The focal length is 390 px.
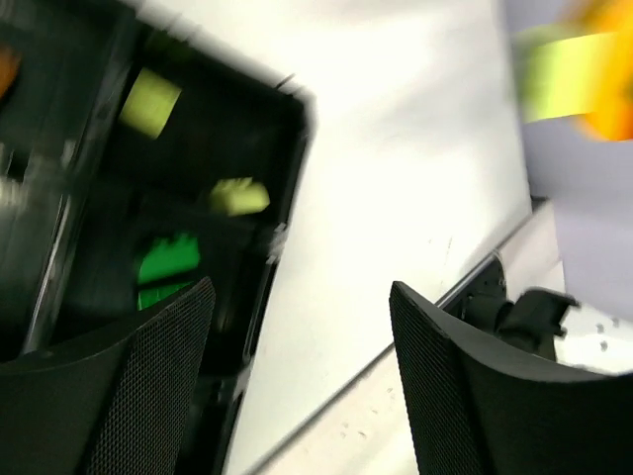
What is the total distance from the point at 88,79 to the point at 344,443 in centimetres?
47.3

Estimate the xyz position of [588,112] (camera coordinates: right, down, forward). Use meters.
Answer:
(0.117, -0.055, 0.164)

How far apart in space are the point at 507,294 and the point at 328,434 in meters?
0.396

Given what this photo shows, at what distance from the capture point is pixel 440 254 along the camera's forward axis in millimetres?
557

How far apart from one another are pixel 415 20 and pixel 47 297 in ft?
1.612

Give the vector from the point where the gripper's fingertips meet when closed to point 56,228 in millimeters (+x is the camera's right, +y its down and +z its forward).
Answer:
(-142, -24, 70)

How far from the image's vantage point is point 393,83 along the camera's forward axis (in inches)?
18.53

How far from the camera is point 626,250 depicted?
658mm

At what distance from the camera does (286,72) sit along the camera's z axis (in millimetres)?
386

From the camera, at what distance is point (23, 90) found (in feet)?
0.869

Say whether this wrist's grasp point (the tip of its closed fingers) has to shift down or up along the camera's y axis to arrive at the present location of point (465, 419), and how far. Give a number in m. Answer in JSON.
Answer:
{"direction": "down", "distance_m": 0.018}

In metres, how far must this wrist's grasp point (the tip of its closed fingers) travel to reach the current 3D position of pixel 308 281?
0.280

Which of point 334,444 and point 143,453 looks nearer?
point 143,453

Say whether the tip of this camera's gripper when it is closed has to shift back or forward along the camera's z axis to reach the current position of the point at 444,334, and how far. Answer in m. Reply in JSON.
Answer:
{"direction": "back", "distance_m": 0.058}

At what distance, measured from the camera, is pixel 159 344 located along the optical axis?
0.331ft

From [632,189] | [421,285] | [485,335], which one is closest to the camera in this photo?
[485,335]

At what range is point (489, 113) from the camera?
590 millimetres

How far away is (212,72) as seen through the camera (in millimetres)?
284

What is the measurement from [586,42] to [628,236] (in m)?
0.652

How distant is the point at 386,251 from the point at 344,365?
0.150m

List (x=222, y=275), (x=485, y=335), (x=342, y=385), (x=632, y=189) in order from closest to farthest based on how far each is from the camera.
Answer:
(x=485, y=335), (x=222, y=275), (x=342, y=385), (x=632, y=189)

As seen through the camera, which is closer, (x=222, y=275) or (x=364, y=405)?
(x=222, y=275)

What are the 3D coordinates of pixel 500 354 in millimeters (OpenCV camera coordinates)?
(39, 24, 80)

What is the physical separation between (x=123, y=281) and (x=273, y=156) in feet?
0.573

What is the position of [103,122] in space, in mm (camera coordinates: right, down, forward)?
(-126, -70, 228)

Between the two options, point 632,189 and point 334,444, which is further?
point 632,189

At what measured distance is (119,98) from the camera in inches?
9.17
